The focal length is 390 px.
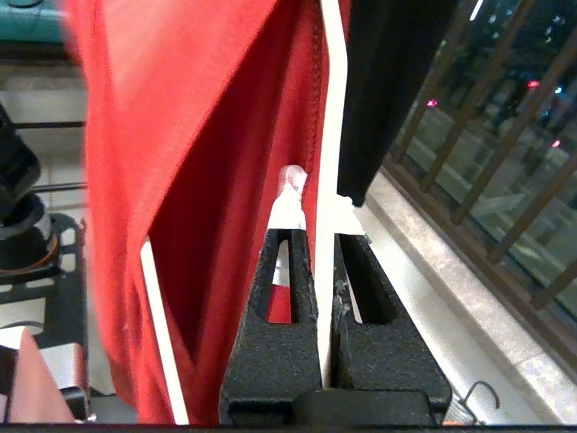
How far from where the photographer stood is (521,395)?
77.6 cm

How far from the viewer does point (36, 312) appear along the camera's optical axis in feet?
1.502

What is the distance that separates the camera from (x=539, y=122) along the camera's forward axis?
80.7 centimetres

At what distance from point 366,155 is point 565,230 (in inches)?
19.19

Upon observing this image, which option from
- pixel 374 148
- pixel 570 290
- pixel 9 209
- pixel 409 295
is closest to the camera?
pixel 9 209

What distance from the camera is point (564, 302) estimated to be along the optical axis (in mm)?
796

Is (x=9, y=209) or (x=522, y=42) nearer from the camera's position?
(x=9, y=209)

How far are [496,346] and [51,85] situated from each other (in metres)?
1.514

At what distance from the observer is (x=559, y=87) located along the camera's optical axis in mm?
763

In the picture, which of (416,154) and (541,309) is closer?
(541,309)

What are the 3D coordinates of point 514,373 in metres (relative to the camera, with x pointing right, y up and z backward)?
(0.451, -0.312, -0.779)

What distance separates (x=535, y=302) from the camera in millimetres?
831

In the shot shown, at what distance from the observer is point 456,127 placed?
98.1 centimetres

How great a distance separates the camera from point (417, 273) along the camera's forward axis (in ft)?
3.288

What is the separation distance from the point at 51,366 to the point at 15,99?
1239 mm

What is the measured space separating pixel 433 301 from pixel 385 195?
1.072 ft

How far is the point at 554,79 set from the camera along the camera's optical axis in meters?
0.767

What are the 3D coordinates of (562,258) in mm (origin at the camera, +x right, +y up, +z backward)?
(561, -86, -800)

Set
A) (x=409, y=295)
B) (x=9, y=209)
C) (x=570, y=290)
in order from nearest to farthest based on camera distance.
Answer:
1. (x=9, y=209)
2. (x=570, y=290)
3. (x=409, y=295)

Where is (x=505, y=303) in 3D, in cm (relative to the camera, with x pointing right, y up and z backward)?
(48.6, -19.4, -87.5)

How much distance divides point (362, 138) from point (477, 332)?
540 mm

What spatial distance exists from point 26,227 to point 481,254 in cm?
91.1

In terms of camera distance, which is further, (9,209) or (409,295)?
(409,295)
